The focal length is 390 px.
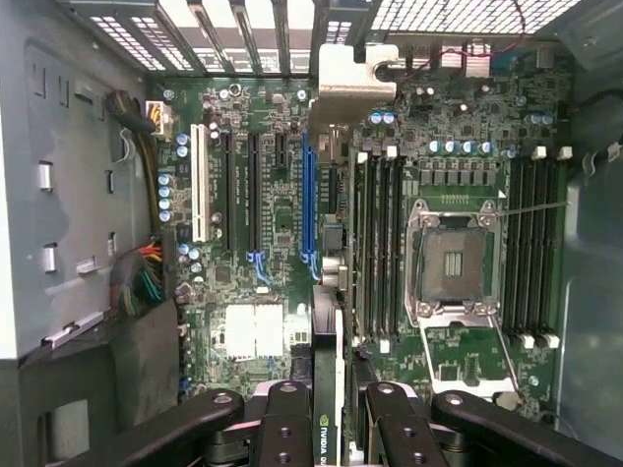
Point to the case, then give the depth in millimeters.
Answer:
(56, 243), 186 millimeters

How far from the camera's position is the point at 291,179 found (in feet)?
0.985

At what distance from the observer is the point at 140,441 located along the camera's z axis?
7.9cm

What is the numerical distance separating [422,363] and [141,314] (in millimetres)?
219

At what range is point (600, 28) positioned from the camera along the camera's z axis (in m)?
0.223

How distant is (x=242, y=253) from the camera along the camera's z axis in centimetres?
30.3

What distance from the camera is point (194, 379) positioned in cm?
31.1

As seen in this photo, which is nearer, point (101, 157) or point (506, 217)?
point (101, 157)

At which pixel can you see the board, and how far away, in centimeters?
(283, 207), 30.1 centimeters

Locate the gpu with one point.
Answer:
(338, 356)

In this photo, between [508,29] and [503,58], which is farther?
[503,58]

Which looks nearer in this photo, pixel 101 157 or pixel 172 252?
pixel 101 157

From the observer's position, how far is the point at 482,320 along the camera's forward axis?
0.998 feet

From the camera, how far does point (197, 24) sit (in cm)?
20.7

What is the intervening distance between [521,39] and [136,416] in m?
0.346

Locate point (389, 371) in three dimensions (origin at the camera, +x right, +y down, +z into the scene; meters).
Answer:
(0.064, 0.113, 0.315)

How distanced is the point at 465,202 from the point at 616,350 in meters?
0.143

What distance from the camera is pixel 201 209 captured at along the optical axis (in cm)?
28.4

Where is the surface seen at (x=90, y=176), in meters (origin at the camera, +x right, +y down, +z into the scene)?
(-0.125, -0.032, 0.217)

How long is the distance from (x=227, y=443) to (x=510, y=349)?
296 mm
